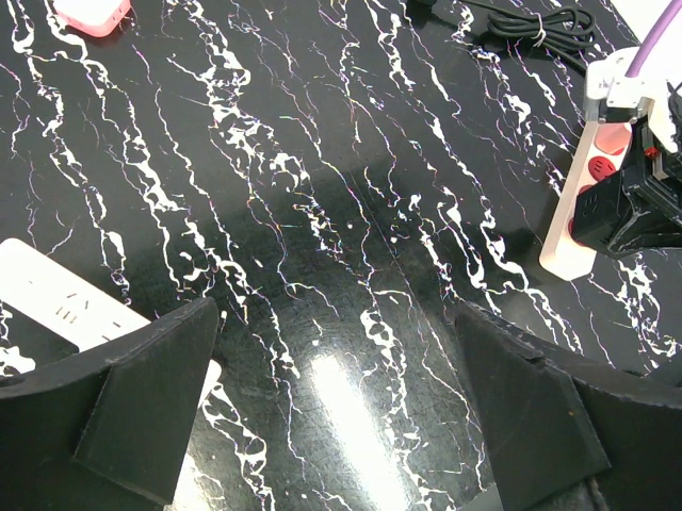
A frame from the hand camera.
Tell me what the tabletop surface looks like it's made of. It looks like polished black marble with white veins, or an imitation of it.
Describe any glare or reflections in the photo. A bright elongated white reflection shows on the glossy surface near the bottom centre.
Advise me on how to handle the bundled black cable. Lift it gently without snagging or yanking it.
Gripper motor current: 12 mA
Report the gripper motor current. 12 mA
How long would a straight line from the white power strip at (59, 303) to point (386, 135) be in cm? 36.1 cm
